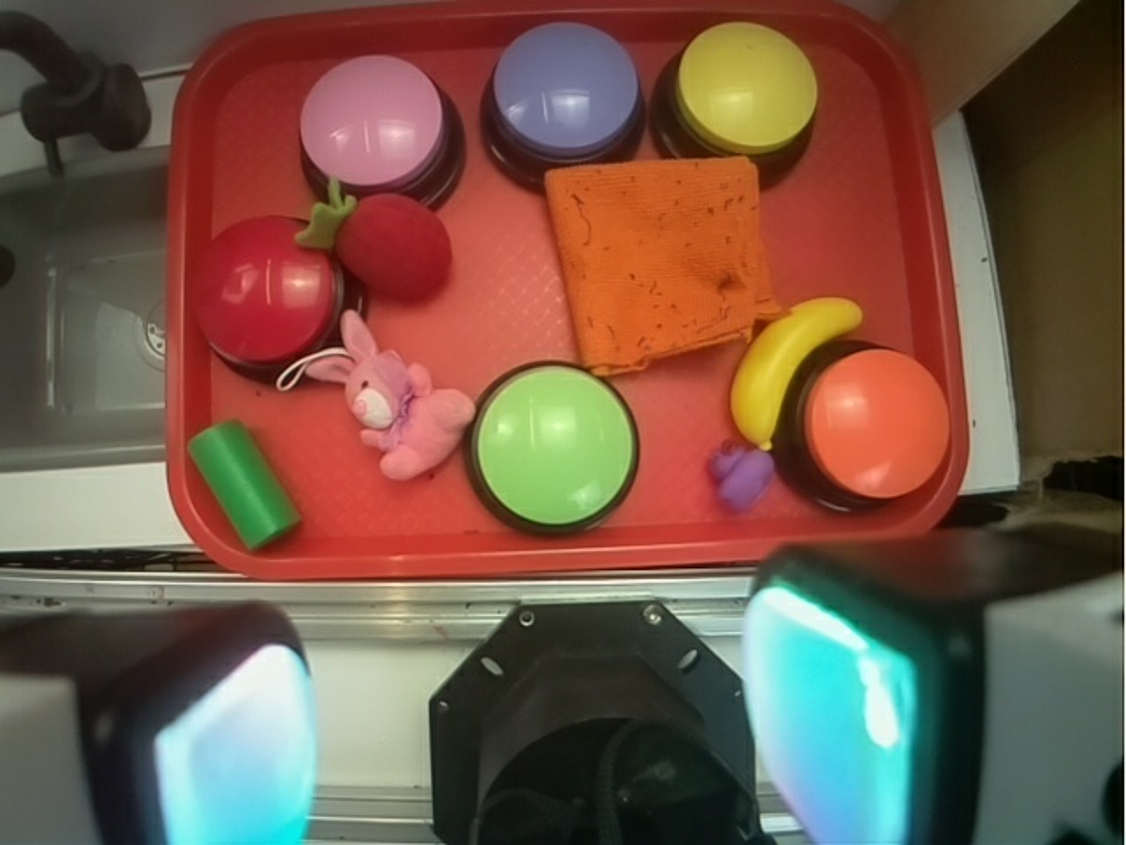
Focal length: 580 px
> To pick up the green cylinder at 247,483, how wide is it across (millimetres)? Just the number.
29
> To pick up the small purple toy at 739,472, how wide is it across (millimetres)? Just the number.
28
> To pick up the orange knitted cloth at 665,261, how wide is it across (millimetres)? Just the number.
99
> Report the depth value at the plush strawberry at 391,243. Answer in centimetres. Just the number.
27.7
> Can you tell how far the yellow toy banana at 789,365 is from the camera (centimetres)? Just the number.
28.1
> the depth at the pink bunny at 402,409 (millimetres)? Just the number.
284
